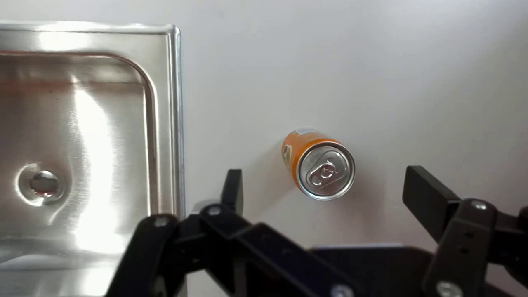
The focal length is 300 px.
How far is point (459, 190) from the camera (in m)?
0.388
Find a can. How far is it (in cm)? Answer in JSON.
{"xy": [318, 159], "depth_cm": 25.8}
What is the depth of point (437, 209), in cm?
12.9
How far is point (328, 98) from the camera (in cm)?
35.7
